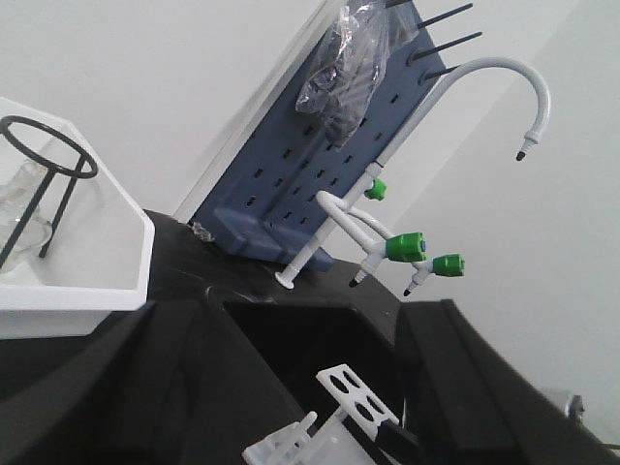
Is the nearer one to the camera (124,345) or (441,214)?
(124,345)

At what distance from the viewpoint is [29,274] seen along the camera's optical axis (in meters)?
0.45

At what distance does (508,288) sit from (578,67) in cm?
62.4

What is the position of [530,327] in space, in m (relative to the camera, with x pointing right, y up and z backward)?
(0.601, -0.305, -1.251)

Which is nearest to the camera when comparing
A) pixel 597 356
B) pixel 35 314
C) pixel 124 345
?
pixel 124 345

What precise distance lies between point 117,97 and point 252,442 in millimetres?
440

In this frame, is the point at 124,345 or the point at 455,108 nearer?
the point at 124,345

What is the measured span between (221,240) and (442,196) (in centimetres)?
85.2

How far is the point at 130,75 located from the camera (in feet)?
1.99

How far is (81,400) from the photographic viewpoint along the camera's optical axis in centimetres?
7.4

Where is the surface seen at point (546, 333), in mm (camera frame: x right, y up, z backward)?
(633, -314, -1230)

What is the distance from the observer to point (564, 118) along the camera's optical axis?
1292 mm

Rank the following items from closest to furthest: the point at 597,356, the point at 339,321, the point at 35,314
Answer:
the point at 35,314 < the point at 339,321 < the point at 597,356

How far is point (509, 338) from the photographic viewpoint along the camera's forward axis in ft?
4.18

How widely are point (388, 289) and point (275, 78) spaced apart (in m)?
0.93

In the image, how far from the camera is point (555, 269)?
1.25 metres

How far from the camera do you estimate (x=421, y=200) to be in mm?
1458

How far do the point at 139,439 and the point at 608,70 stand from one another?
1.50m

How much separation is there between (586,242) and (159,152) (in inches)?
42.47

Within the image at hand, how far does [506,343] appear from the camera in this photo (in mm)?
1274

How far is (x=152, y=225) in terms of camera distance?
43.9 centimetres

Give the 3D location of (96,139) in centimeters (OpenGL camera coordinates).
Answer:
(-26.8, 9.4, -63.2)
